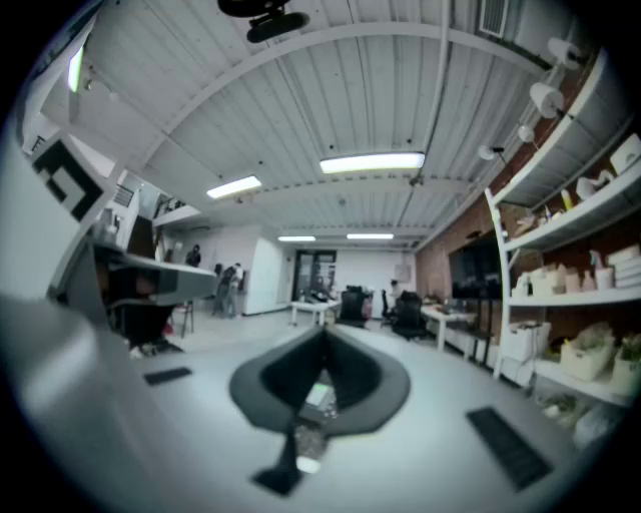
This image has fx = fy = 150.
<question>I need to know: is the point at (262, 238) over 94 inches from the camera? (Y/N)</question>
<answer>Y</answer>
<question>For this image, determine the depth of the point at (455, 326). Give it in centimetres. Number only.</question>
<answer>207.1</answer>
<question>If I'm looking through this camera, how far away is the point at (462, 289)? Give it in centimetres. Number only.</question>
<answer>156.8</answer>
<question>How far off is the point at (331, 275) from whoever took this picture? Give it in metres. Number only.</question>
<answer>5.468</answer>
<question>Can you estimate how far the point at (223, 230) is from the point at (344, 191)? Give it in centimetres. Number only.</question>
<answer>442.3</answer>
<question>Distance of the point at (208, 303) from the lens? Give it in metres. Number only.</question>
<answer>3.401</answer>
